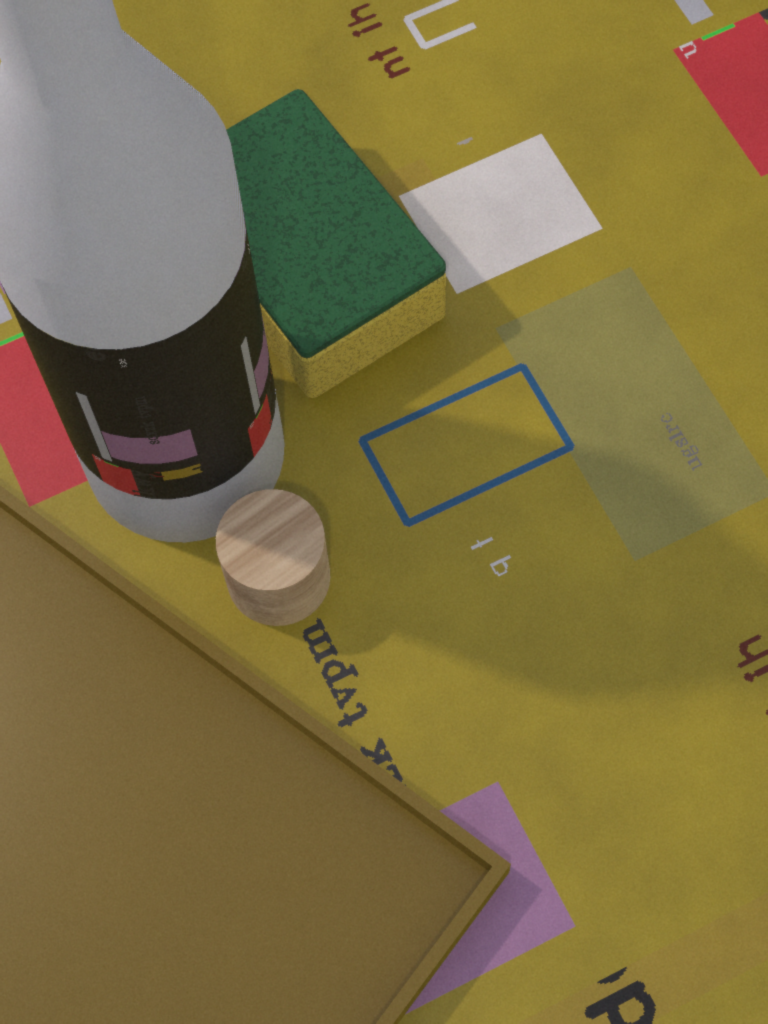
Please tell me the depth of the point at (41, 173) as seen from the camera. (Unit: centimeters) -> Approximately 46.5 cm.
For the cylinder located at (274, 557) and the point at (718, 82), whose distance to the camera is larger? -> The point at (718, 82).
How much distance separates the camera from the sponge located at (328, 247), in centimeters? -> Approximately 66.2 cm.
